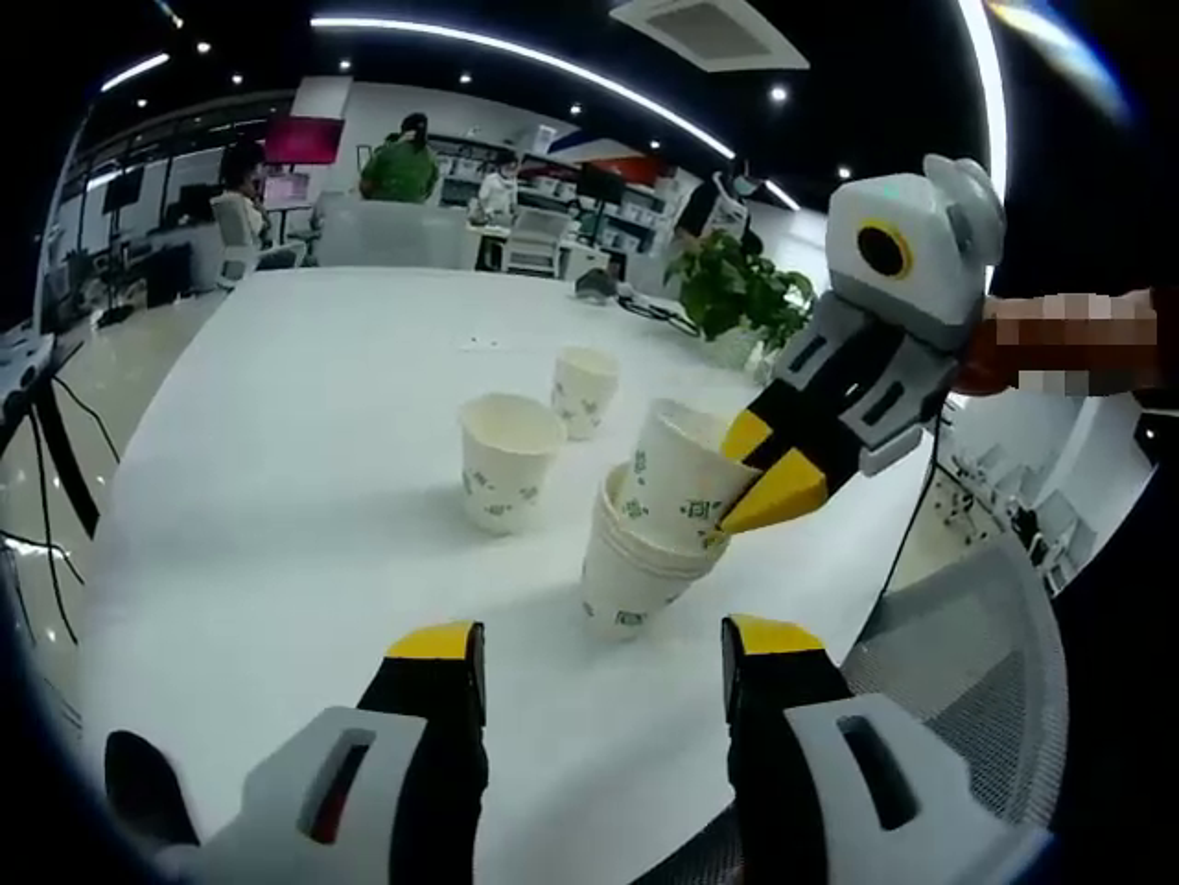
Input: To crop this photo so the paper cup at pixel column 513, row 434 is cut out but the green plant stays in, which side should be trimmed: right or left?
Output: Left.
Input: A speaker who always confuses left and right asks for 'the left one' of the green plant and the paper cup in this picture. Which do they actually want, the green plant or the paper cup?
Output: The green plant.
